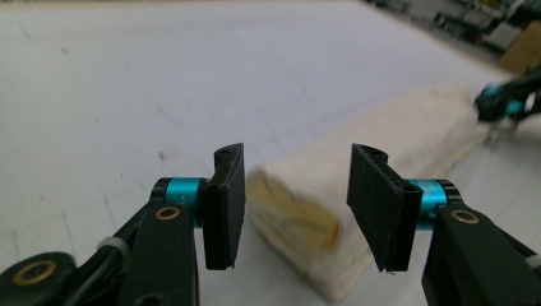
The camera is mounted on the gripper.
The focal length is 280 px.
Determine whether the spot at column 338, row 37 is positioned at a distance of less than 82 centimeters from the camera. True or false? True
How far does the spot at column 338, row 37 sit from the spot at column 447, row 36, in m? 3.042
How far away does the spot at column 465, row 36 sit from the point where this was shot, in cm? 285.8
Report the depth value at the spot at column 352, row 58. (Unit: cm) 36.1
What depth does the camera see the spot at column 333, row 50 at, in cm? 36.5
